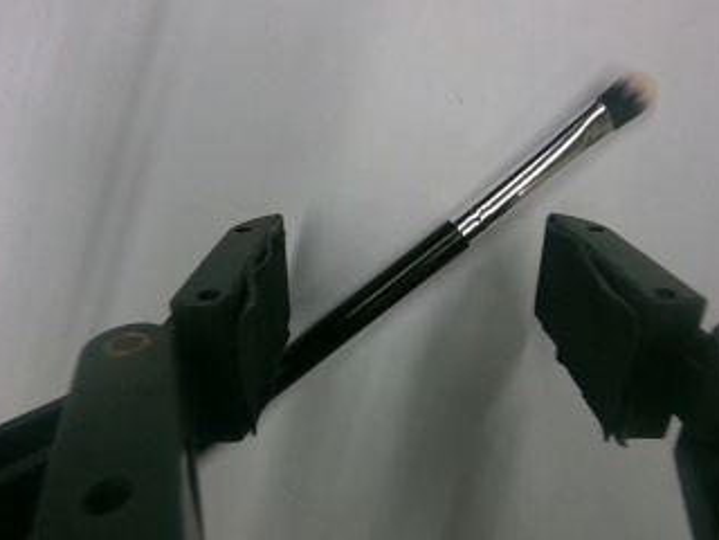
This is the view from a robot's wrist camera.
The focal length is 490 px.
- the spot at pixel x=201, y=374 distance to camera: 73 mm
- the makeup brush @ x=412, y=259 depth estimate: 108 mm
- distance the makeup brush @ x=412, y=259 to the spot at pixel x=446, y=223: 11 mm
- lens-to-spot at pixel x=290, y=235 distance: 110 mm
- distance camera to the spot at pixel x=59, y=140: 109 mm
